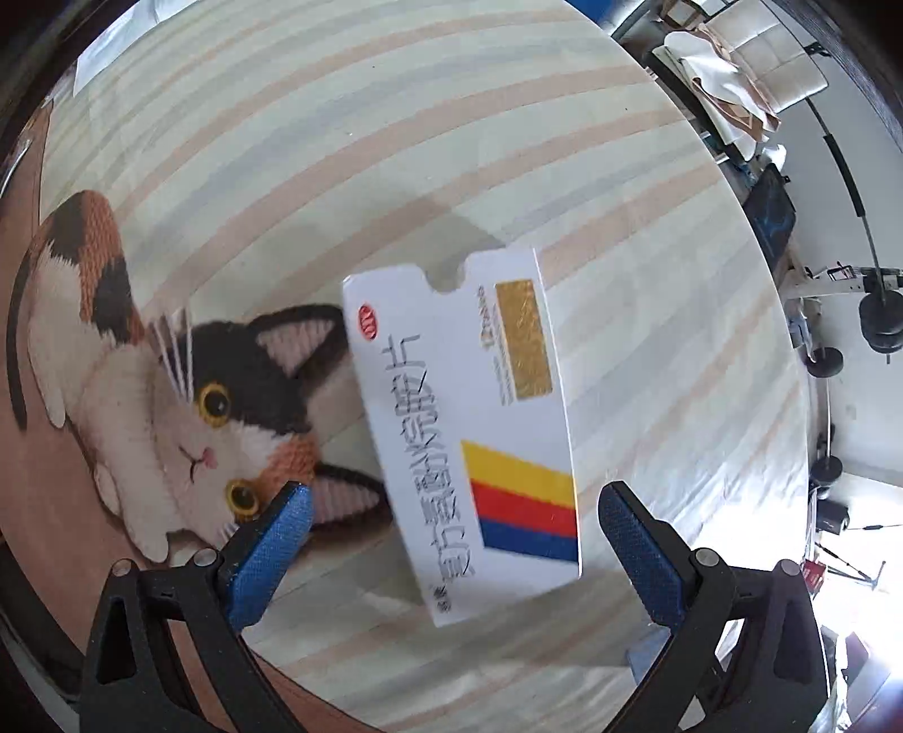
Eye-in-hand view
A grasp on the white medicine box requires a jaw opening of about 7 cm.
A string stretched from the cat-shaped mat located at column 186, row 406 to the white medicine box located at column 469, row 416 would measure 11 cm.
From the lens, the cat-shaped mat is about 11 cm away.
